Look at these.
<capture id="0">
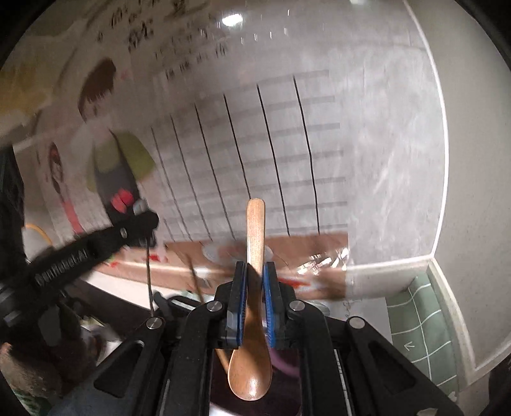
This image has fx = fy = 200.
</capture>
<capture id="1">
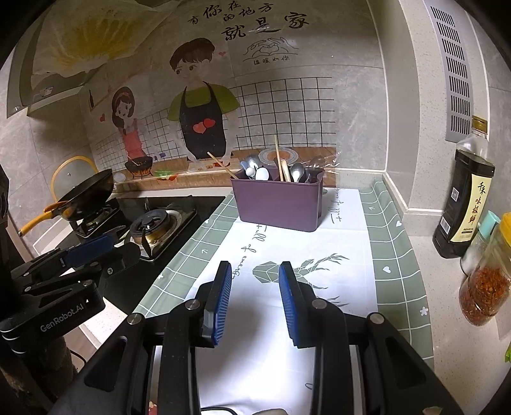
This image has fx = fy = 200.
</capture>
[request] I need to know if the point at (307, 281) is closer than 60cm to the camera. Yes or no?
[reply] Yes
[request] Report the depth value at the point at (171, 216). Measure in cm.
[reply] The camera sees the point at (171, 216) at a depth of 52.3cm.
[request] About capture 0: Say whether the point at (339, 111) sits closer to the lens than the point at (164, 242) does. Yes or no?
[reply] Yes
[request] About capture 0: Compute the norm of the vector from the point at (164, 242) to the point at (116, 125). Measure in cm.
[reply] The point at (164, 242) and the point at (116, 125) sit about 23.5cm from each other.
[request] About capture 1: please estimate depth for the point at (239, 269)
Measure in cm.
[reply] In camera coordinates, the point at (239, 269) has a depth of 34.1cm.
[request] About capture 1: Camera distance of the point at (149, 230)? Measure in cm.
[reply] In camera coordinates, the point at (149, 230) has a depth of 43.3cm.
